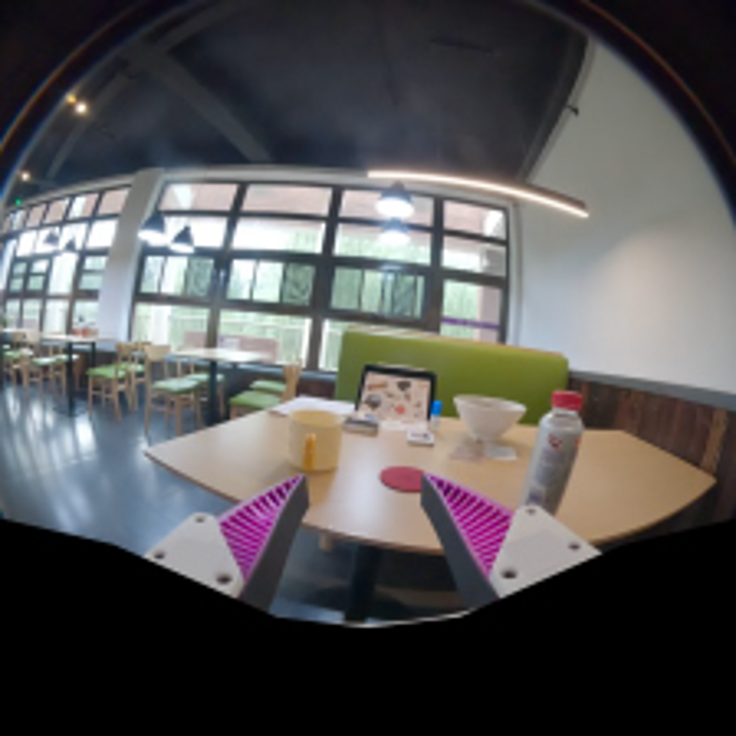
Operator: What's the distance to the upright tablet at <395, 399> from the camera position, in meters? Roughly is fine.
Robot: 0.90 meters
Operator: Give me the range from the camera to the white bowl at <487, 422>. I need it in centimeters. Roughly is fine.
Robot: 60 centimeters
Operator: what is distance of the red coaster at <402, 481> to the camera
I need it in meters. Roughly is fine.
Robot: 0.42 meters
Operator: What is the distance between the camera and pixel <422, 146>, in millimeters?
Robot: 2226 millimeters
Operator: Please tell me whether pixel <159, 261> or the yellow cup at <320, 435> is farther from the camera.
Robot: pixel <159, 261>
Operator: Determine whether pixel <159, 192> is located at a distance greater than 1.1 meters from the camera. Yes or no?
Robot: yes
